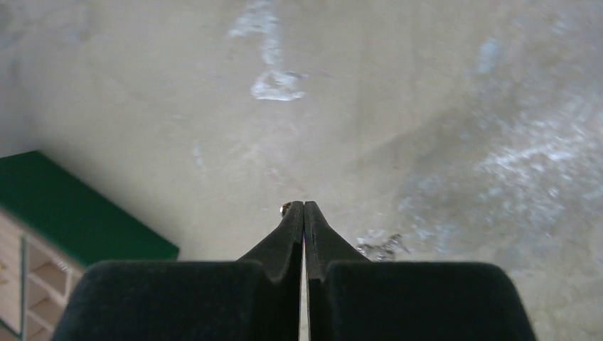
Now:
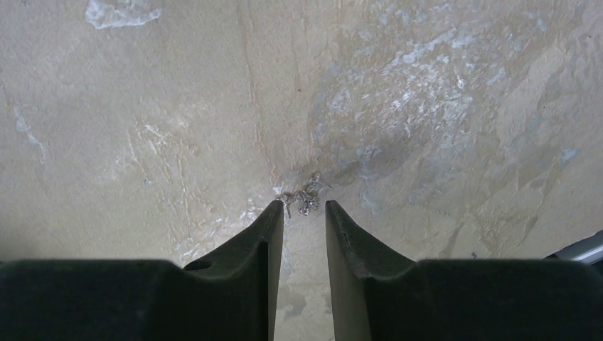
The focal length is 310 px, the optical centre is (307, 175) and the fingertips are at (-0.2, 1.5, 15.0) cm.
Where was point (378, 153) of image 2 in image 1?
[457, 234]
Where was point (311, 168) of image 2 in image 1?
[393, 231]
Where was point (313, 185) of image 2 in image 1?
[391, 244]
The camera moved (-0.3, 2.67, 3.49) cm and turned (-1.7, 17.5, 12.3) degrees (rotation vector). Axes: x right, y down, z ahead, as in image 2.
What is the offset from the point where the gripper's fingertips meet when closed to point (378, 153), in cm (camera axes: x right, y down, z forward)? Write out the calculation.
Same point in image 1: (457, 234)
Lens distortion: small
Without the rotation = (457, 234) rotated by (1.7, -17.5, -12.3) degrees = (360, 199)
Disparity in y = 199 - 153 = 46 px
Pixels from centre = 199 - 175 = 24 px
Depth = (focal length * move down - pixels from centre * move ahead) / disparity = (310 * 2.67 - 24 * 3.49) / 46 = (827.7 - 83.76) / 46 = 743.94 / 46 = 16.2 cm
Right of the camera = (x - centre x) * depth / focal length = (378 - 307) * 16.2 / 310 = 3.7 cm
Down from the camera = (y - centre y) * depth / focal length = (153 - 175) * 16.2 / 310 = -1.1 cm
From the fingertips = (right, down, depth) - fingertips = (3.7, -1.1, 16.2) - (-0.2, 1.5, 15.0) = (3.9, -2.6, 1.2) cm
Between the fingers? no
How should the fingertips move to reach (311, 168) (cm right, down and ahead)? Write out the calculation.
Same point in image 1: (393, 231)
Lens distortion: small
Without the rotation = (393, 231) rotated by (1.7, -17.5, -12.3) degrees = (305, 211)
Disparity in y = 211 - 168 = 43 px
Pixels from centre = 211 - 175 = 36 px
Depth = (focal length * move down - pixels from centre * move ahead) / disparity = (310 * 2.67 - 36 * 3.49) / 43 = (827.7 - 125.64) / 43 = 702.06 / 43 = 16.3 cm
Right of the camera = (x - centre x) * depth / focal length = (311 - 307) * 16.3 / 310 = 0.2 cm
Down from the camera = (y - centre y) * depth / focal length = (168 - 175) * 16.3 / 310 = -0.4 cm
From the fingertips = (right, down, depth) - fingertips = (0.2, -0.4, 16.3) - (-0.2, 1.5, 15.0) = (0.4, -1.9, 1.3) cm
Between the fingers? no
